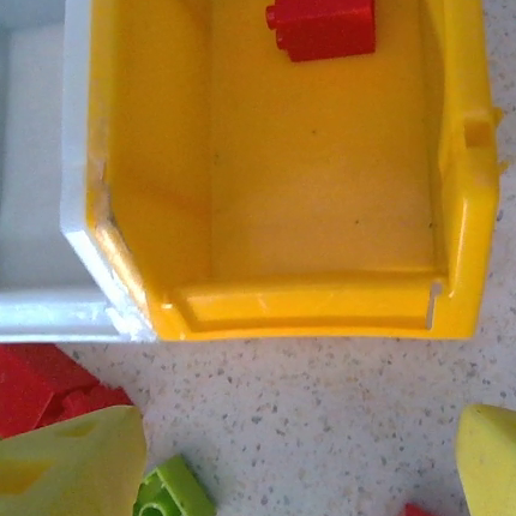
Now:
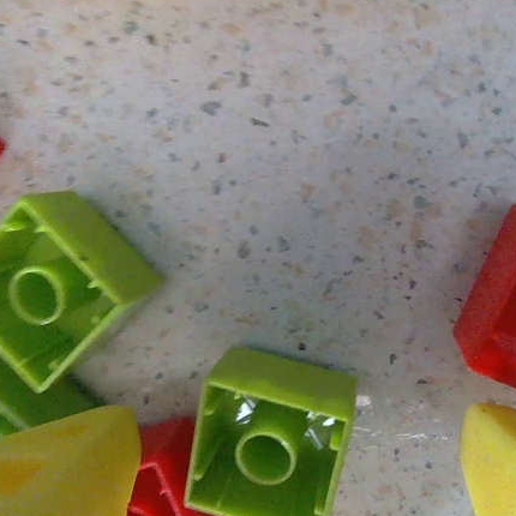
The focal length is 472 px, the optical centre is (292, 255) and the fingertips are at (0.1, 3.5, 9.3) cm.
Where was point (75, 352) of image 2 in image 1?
out of view
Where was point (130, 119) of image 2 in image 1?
[212, 417]
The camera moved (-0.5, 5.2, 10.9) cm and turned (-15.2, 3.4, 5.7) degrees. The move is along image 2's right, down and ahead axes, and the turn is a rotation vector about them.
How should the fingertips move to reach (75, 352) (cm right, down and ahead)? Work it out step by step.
In image 1: out of view, so can't triangulate
Depth ≈ 10.0 cm
Right of the camera = (x − centre x) × depth ÷ focal length = (75 − 292) × 10.0 ÷ 472 = -4.6 cm
Down from the camera = (y − centre y) × depth ÷ focal length = (352 − 255) × 10.0 ÷ 472 = 2.1 cm
From the fingertips = (right, down, depth) − fingertips = (-4.6, 2.1, 10.0) − (0.1, 3.5, 9.3) = (-4.7, -1.4, 0.7) cm
Between the fingers? maybe
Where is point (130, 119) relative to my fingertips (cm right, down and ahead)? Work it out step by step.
In image 1: (212, 417)
Lens distortion: small
Corrected for the turn = (212, 417) rotated by (15.2, -3.4, -5.7) degrees = (198, 295)
Shift in y = 295 − 119 = 176 px
Pixels from centre = 295 − 255 = 40 px
Depth = (focal length × move down − pixels from centre × move ahead) ÷ shift = (472 × 5.2 − 40 × 10.9) ÷ 176 = (2454.4 − 436) ÷ 176 = 2018.4 ÷ 176 = 11.5 cm
Right of the camera = (x − centre x) × depth ÷ focal length = (130 − 292) × 11.5 ÷ 472 = -3.9 cm
Down from the camera = (y − centre y) × depth ÷ focal length = (119 − 255) × 11.5 ÷ 472 = -3.3 cm
From the fingertips = (right, down, depth) − fingertips = (-3.9, -3.3, 11.5) − (0.1, 3.5, 9.3) = (-4.0, -6.8, 2.2) cm
Between the fingers? no
